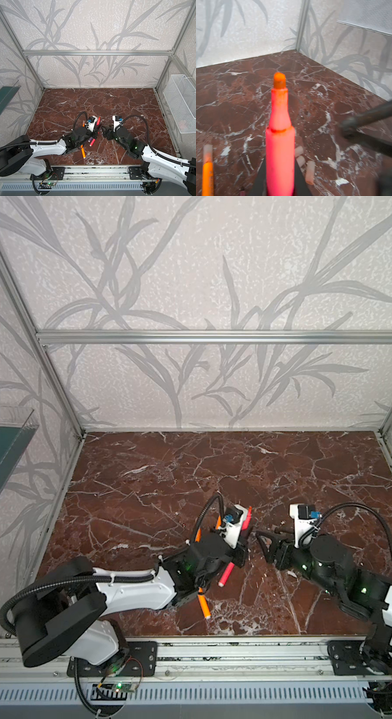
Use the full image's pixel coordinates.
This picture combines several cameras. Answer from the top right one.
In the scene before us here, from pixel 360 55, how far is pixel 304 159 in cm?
53.6

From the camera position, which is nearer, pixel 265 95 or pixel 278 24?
pixel 265 95

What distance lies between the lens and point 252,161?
0.711ft

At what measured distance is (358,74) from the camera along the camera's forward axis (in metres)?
0.599

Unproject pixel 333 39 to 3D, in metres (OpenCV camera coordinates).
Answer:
(0.206, -0.294, 0.624)

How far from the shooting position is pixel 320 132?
30.7 centimetres

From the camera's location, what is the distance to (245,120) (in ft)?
0.916

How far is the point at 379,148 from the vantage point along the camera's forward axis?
0.364ft

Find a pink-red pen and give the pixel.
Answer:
(280, 153)

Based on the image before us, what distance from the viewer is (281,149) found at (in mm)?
50

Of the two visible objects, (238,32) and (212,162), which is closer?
(212,162)

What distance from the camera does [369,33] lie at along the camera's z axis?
0.518 m

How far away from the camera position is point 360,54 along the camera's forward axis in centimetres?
56.4

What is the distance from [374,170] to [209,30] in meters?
0.661

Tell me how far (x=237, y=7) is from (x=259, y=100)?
0.389 metres

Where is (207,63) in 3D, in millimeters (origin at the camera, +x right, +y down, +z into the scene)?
(-385, -142, 441)

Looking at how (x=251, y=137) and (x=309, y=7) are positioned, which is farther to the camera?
(x=309, y=7)

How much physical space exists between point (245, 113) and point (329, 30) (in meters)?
0.595
